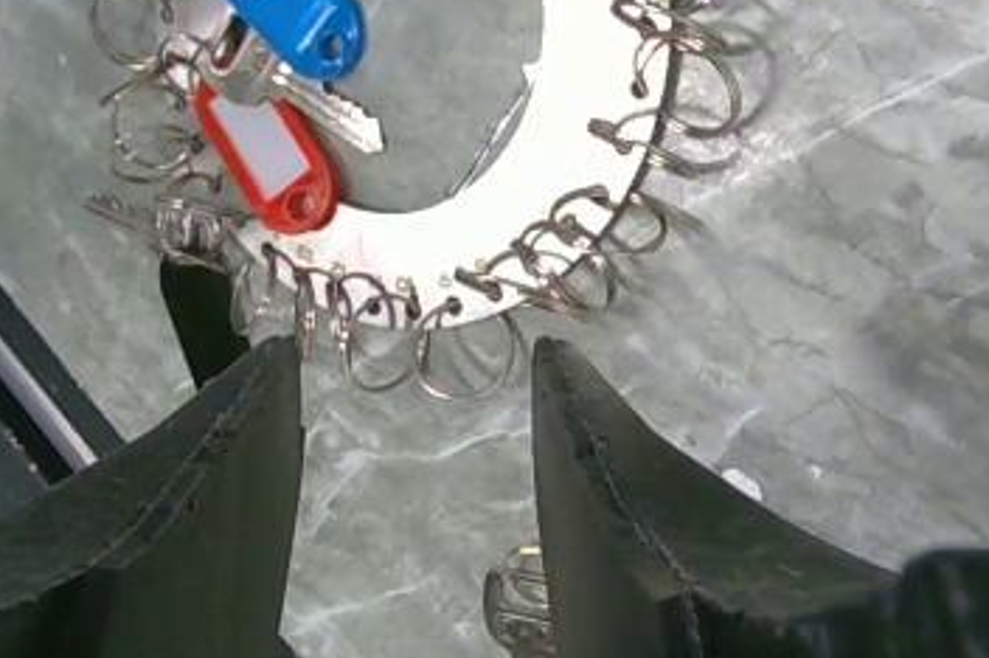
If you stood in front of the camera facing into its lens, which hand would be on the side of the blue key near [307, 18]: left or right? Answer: Right.
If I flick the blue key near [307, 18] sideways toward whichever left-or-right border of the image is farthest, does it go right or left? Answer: Right.
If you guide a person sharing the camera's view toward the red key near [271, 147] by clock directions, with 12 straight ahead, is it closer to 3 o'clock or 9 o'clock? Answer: 9 o'clock.
